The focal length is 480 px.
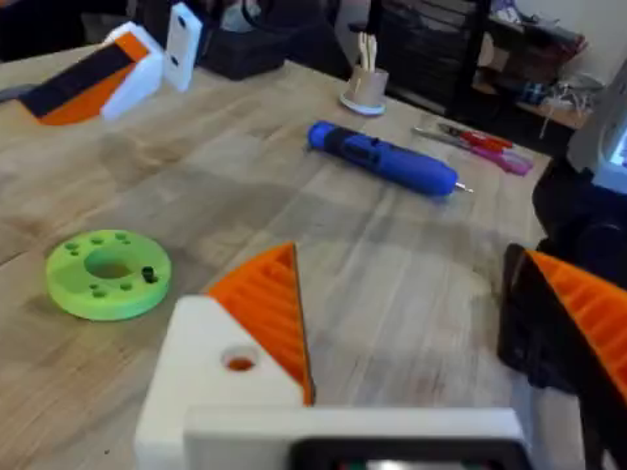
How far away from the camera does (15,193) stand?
42.4 centimetres

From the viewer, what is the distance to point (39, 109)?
27.9cm

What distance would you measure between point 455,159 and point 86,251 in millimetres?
575

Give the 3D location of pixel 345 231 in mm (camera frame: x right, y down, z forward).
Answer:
(34, -3, 511)

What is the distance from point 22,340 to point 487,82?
6.246ft

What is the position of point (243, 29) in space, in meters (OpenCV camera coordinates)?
(-0.122, -0.359, 0.830)

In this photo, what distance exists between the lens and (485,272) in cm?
51.7

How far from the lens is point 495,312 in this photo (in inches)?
18.24

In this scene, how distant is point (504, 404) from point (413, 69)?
1.57 metres

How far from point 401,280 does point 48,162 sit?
1.229 feet

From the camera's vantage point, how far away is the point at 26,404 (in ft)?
0.90

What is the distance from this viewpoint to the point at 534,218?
65.4 cm

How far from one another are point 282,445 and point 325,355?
28.6 centimetres

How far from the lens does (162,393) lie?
96 mm

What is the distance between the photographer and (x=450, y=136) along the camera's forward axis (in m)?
0.82

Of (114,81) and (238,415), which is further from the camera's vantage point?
(114,81)

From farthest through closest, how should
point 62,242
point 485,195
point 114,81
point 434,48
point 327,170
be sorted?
1. point 434,48
2. point 485,195
3. point 327,170
4. point 62,242
5. point 114,81

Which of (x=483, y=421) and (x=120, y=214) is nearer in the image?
(x=483, y=421)

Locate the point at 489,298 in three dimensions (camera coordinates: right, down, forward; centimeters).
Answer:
(17.6, 6.3, 48.1)

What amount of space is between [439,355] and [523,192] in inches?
16.34

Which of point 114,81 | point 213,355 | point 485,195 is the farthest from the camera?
point 485,195

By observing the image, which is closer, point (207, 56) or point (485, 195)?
point (485, 195)

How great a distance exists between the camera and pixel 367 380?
35.6 cm
